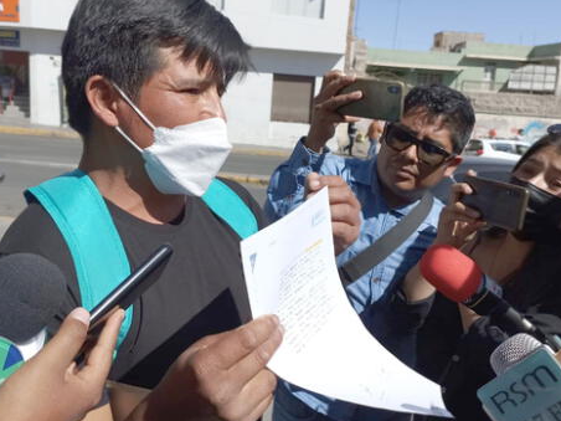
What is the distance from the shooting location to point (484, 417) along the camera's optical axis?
183 cm

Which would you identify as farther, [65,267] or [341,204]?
[341,204]

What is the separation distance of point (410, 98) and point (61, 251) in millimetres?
1721

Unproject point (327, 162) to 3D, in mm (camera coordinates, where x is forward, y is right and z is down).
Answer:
(2296, 196, -204)

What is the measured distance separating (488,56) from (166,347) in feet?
137

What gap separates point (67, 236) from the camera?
1183 mm

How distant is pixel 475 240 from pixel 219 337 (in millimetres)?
1351

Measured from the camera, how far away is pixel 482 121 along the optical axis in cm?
2676

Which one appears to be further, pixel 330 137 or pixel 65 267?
pixel 330 137

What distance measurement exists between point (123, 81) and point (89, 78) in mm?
85

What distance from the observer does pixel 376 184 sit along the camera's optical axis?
7.72 ft

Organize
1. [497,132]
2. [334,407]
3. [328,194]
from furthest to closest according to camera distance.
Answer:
[497,132]
[334,407]
[328,194]

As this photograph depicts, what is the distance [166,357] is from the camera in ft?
4.28

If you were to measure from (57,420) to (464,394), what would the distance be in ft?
4.70

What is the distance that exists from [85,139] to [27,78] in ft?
78.8

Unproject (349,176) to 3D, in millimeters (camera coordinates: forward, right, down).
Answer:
(2396, 303, -148)

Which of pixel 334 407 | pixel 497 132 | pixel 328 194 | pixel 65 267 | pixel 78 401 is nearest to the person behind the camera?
pixel 78 401

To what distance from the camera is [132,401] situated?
125 centimetres

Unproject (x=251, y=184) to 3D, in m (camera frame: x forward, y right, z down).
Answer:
(11.99, -0.64, -0.58)

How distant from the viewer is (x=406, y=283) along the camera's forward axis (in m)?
2.00

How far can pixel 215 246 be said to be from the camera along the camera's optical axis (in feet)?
5.00

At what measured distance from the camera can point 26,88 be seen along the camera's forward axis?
22.8 metres

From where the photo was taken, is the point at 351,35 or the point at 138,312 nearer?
the point at 138,312
